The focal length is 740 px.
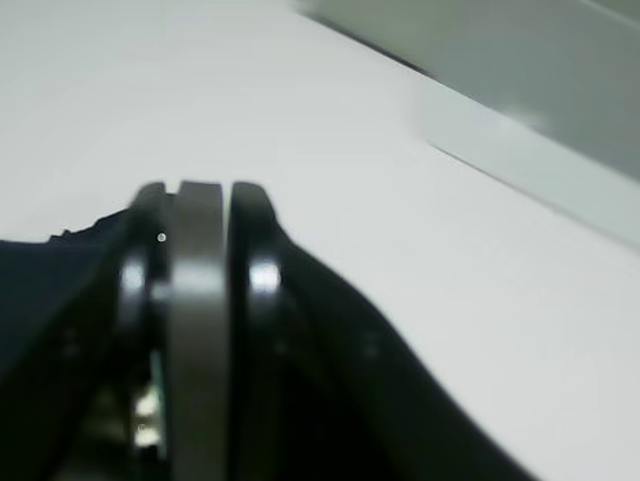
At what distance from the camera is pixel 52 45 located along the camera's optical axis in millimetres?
495

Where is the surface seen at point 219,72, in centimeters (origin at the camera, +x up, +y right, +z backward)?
(11.7, -7.2, -51.9)

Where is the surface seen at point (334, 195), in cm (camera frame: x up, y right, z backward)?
(2.8, 0.7, -48.3)

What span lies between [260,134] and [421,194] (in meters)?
0.112

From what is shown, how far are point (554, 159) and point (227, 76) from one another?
23.2 centimetres

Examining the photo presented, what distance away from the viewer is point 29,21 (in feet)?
1.652

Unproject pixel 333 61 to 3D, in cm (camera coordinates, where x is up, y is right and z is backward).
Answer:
(12.9, 0.7, -54.9)

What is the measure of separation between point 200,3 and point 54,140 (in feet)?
0.559

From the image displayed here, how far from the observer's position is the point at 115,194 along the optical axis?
0.440 metres

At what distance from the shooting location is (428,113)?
54.2 centimetres

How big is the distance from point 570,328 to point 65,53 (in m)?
0.370

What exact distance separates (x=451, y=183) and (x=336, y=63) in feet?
0.407

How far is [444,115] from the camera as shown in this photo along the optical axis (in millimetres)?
544

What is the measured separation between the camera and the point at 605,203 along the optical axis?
1.731 ft

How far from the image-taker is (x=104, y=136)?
0.464 m

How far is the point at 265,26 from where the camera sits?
554 millimetres

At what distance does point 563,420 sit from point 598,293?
94mm

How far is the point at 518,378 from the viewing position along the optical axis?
43.8cm
